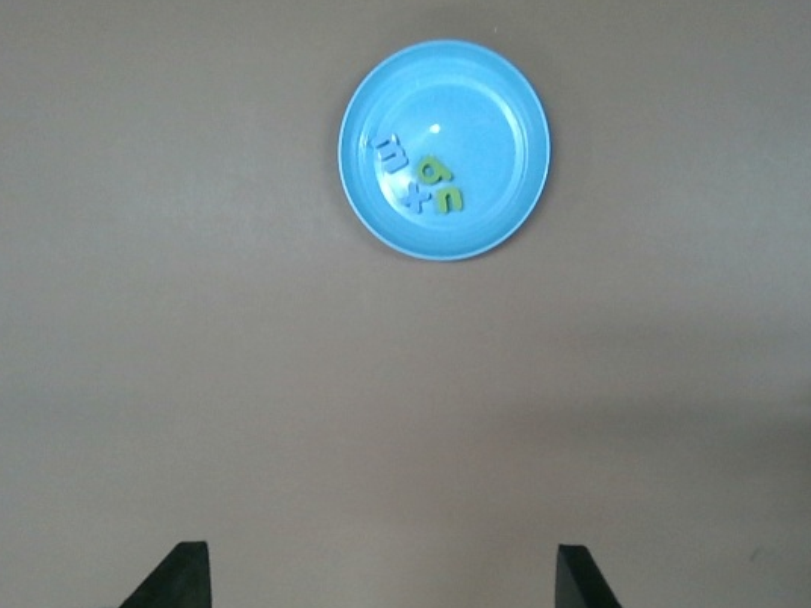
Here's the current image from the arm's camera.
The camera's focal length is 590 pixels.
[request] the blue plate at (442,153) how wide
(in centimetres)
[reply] 19.9 centimeters
